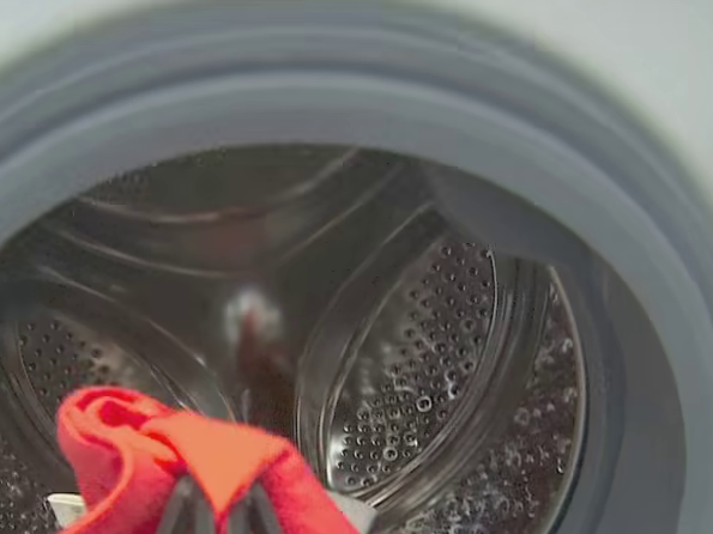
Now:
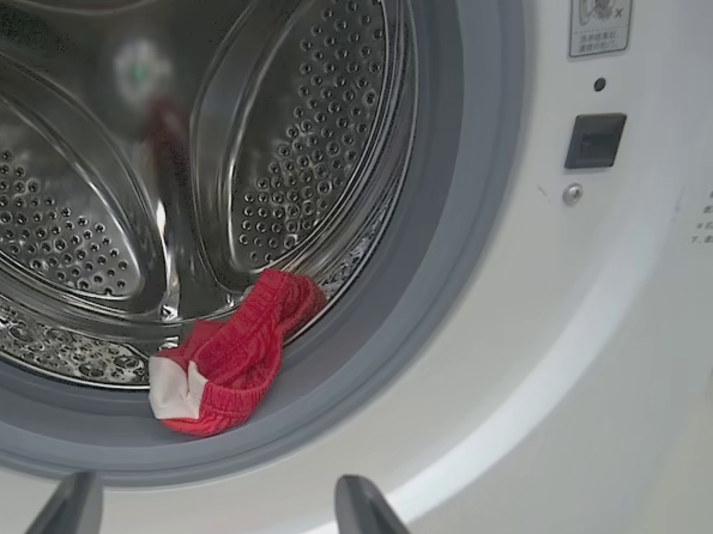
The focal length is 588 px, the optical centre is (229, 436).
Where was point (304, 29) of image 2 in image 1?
[414, 281]
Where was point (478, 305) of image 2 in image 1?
out of view
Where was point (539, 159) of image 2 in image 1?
out of view
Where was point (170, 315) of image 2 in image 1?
out of view
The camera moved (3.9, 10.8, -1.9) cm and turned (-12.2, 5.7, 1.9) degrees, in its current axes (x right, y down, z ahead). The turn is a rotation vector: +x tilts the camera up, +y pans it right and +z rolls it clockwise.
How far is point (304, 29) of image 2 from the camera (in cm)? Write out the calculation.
In image 1: (414, 281)
Lens distortion: too large to triangulate
Depth ≈ 49.5 cm
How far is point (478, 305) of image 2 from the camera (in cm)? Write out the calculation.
In image 1: out of view, so can't triangulate
Depth ≈ 28.8 cm
